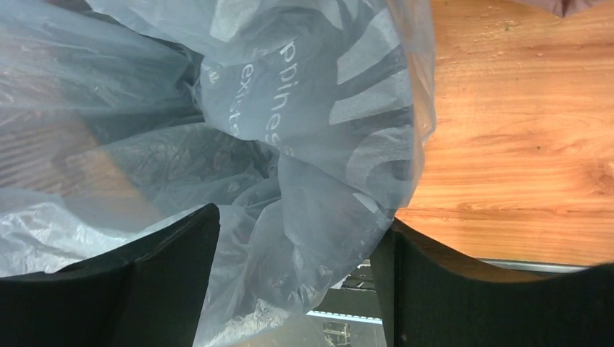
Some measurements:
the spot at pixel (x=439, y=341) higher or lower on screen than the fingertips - Lower.
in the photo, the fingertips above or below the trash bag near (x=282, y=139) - Below.
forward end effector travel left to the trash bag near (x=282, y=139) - 0.2 in.
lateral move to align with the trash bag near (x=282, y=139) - 0.1 in left.
